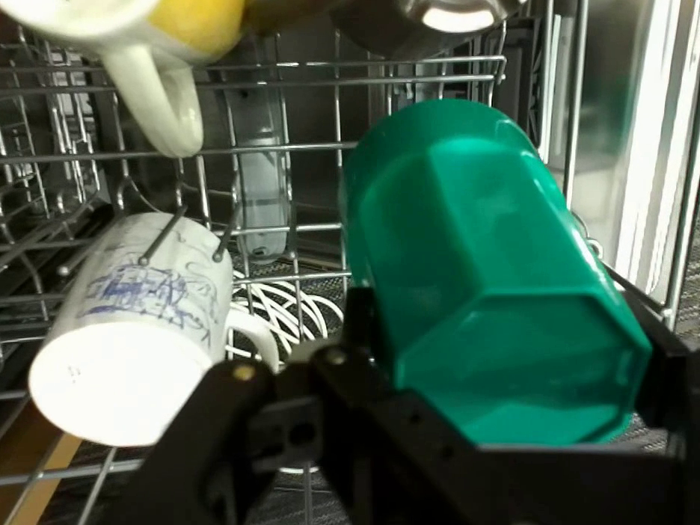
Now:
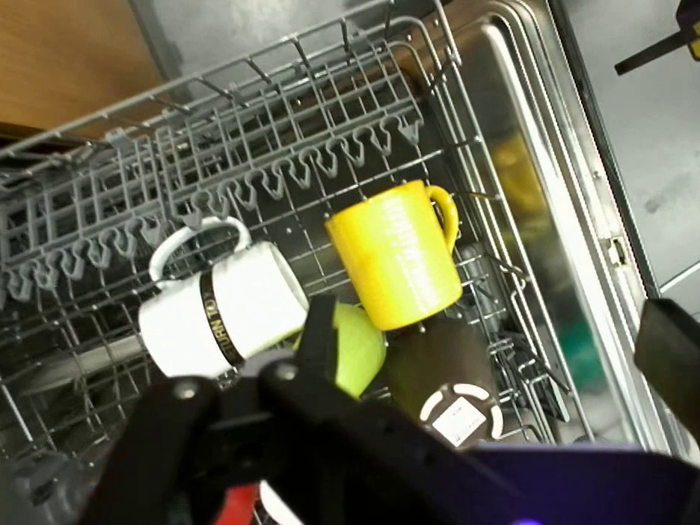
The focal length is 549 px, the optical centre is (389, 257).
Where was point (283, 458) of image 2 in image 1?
on the gripper
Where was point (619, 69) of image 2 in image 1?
out of view
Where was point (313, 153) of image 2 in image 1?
out of view
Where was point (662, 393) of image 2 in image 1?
on the gripper
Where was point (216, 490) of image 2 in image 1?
on the gripper
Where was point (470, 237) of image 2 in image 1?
out of view
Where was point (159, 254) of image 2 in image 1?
out of view
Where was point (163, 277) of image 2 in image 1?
out of view
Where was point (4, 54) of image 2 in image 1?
out of view
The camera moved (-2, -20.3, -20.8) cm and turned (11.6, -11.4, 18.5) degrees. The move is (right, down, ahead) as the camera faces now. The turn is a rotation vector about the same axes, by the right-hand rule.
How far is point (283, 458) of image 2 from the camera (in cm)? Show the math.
In image 1: it moves with the camera, so can't triangulate
Depth ≈ 11.5 cm
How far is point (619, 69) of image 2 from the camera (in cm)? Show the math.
In image 1: out of view, so can't triangulate
Depth ≈ 57.0 cm
